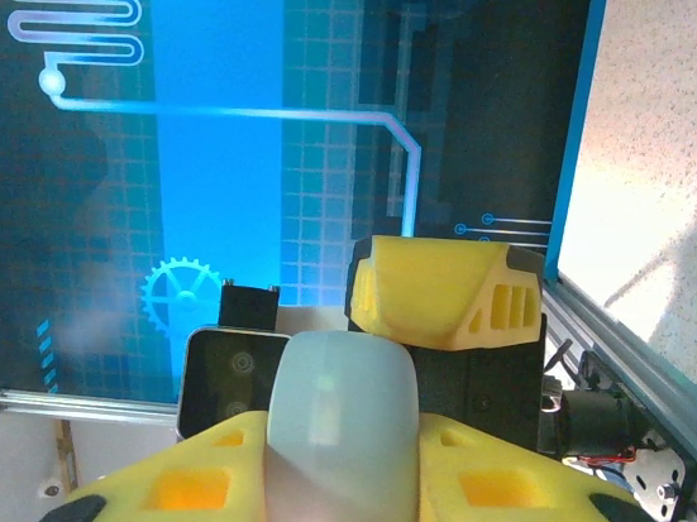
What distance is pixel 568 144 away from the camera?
27.94 inches

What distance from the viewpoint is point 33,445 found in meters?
2.87

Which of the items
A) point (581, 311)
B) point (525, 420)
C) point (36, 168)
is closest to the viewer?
point (525, 420)

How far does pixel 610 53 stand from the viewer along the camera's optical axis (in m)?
0.58

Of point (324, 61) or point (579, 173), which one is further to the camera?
point (324, 61)

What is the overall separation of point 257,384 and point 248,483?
0.11 meters

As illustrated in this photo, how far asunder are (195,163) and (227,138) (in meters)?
0.06

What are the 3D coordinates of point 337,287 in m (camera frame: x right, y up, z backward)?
(-0.019, -0.043, -0.803)

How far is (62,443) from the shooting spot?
2.95m

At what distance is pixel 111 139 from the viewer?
0.74 metres

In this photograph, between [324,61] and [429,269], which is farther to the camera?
[324,61]

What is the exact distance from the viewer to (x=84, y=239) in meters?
0.80

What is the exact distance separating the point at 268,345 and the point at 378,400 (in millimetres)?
107

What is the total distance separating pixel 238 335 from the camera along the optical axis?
0.18 metres

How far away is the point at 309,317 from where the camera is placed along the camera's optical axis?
201 mm

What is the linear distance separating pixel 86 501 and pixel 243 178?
0.72 m

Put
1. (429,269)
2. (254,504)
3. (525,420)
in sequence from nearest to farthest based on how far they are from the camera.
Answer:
(254,504)
(429,269)
(525,420)

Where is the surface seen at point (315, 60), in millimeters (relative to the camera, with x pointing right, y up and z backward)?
(-47, 287, -702)

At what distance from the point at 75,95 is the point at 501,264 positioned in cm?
79.5

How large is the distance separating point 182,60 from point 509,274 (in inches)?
28.12

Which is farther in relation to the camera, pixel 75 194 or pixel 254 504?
pixel 75 194

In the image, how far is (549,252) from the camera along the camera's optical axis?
2.494 ft

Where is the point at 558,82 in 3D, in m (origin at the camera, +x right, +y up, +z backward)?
(0.296, 0.252, -0.700)
